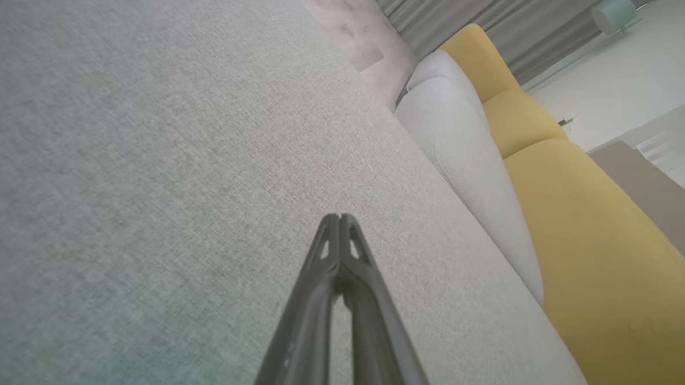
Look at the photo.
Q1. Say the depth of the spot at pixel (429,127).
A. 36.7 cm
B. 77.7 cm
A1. B

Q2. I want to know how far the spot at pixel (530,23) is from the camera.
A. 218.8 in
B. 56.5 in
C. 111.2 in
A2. C

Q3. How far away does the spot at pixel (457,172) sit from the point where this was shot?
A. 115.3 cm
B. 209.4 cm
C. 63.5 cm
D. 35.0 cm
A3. C

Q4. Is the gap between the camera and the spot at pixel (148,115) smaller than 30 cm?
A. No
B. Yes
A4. B

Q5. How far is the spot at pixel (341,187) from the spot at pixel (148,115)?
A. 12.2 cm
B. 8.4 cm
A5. A

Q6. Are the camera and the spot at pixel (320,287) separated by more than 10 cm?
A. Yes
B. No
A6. B

